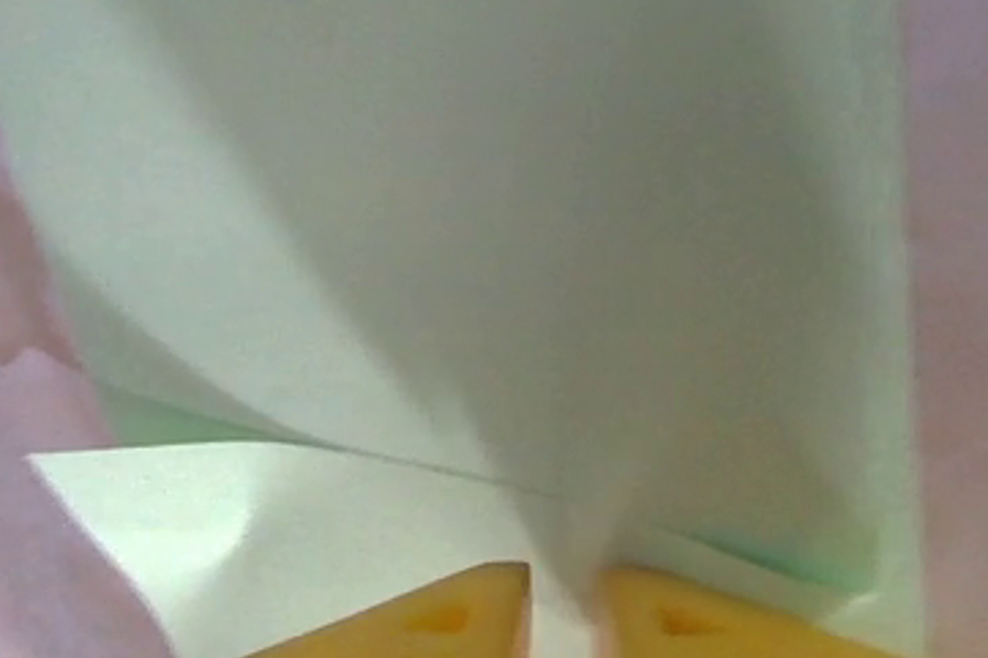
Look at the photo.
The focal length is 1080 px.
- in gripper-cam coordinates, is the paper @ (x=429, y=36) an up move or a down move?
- up
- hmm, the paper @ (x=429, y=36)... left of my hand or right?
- left
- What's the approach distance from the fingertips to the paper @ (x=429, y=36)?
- 10 mm
